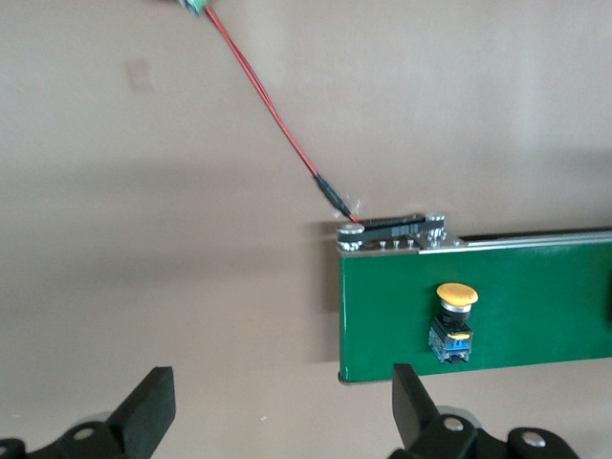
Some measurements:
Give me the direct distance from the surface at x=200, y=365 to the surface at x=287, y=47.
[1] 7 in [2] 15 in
2
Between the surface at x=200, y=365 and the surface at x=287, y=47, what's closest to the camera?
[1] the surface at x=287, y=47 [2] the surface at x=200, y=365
1
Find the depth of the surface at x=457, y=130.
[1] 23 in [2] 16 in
2
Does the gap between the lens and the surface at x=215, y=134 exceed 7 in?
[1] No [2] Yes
2
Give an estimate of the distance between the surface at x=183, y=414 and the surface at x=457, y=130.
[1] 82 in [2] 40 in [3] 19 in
3
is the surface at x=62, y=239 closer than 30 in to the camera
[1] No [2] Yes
2
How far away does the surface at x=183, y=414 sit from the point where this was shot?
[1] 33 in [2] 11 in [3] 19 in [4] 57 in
3
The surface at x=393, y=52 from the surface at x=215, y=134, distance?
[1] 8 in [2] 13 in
1
